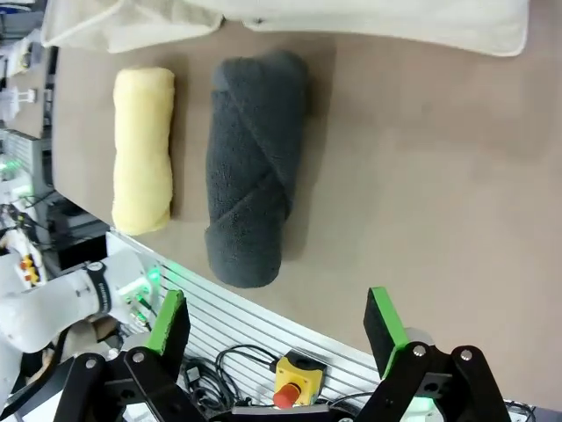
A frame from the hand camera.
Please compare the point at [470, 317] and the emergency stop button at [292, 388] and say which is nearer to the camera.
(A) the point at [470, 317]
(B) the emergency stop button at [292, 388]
(A) the point at [470, 317]
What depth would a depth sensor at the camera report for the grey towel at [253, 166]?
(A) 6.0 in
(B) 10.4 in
(B) 10.4 in
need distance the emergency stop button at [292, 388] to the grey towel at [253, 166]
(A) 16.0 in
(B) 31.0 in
(A) 16.0 in
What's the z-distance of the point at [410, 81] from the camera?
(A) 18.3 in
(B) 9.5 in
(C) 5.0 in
(B) 9.5 in
